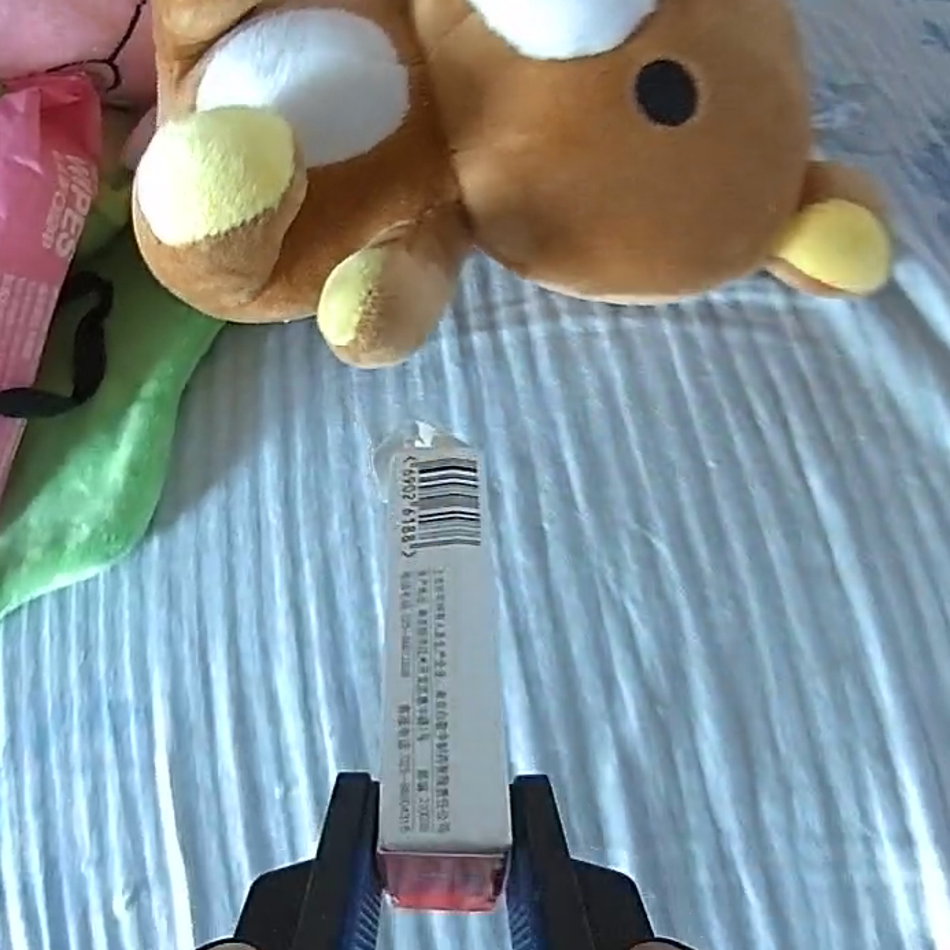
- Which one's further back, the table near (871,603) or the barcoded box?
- the table
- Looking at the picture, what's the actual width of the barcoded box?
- about 0.016 m
